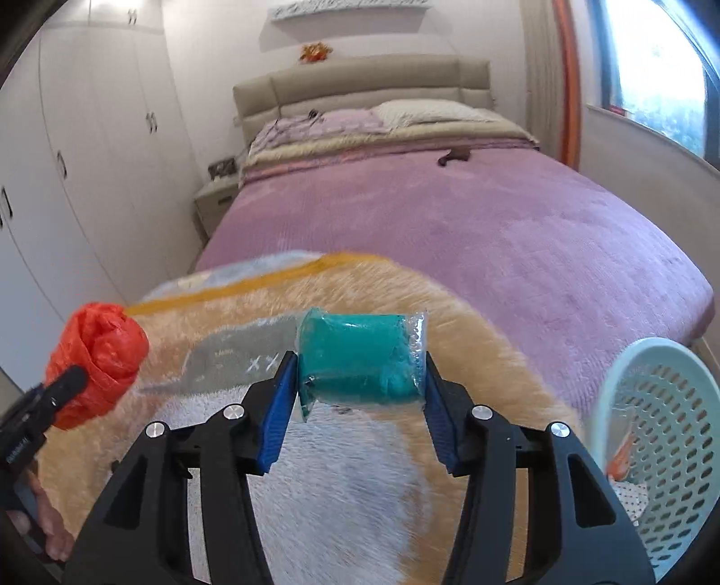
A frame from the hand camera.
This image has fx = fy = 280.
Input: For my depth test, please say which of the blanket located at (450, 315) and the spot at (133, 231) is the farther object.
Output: The spot at (133, 231).
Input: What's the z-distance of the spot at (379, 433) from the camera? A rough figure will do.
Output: 155 mm.
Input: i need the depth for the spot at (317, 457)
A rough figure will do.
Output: 148 mm.
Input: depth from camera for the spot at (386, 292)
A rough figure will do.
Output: 233 mm.
